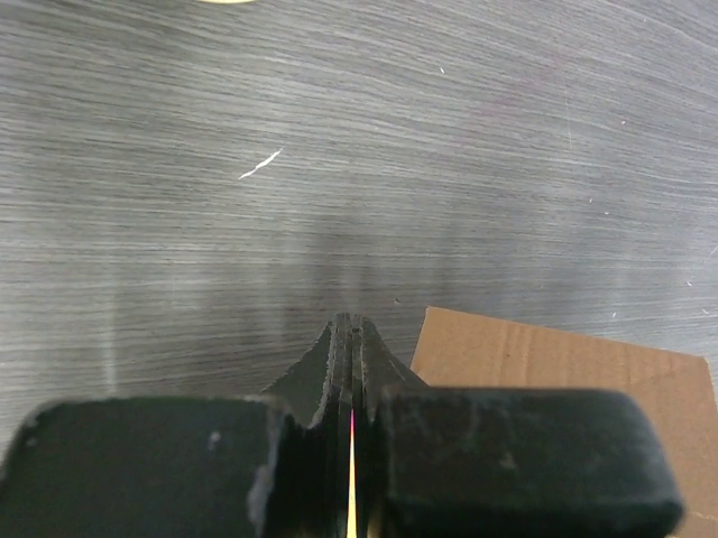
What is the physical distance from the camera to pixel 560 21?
26.2 centimetres

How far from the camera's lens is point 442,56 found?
0.238m

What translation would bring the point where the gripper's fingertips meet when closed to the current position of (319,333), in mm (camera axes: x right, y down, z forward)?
(-20, 17, 104)

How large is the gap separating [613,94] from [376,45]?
0.586 feet

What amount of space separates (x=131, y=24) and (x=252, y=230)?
10.0 centimetres

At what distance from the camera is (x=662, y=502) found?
1.16 inches

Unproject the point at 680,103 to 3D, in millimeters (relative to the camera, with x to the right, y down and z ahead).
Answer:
(238, -125, 324)

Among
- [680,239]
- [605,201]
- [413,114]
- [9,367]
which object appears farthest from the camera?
[680,239]

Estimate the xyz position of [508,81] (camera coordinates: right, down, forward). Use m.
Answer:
(0.088, -0.113, 0.259)

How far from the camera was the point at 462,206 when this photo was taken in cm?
27.0

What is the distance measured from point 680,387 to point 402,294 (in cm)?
15.8

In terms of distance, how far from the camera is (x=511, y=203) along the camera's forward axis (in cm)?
28.5

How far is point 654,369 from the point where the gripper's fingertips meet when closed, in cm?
9.5

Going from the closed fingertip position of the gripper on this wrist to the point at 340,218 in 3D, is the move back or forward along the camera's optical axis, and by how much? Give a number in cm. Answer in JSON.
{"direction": "forward", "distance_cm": 9.0}

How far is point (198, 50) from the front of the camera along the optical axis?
7.53 inches

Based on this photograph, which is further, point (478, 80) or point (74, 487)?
point (478, 80)

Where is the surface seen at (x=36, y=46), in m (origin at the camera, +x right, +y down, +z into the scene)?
(-0.125, -0.087, 0.169)

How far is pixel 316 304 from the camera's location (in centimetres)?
24.8

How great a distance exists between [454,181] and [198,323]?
16.5 cm

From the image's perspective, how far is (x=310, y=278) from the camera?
24.2 cm

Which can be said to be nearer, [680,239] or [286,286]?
[286,286]

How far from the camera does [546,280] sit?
0.318 metres

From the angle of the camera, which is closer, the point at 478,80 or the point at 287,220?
the point at 287,220

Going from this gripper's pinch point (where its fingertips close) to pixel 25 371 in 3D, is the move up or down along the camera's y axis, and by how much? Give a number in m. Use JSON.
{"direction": "down", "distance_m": 0.027}

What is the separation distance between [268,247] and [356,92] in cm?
9.1

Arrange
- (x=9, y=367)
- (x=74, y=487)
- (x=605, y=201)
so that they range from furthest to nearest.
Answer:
(x=605, y=201) > (x=9, y=367) > (x=74, y=487)

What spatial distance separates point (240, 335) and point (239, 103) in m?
0.117
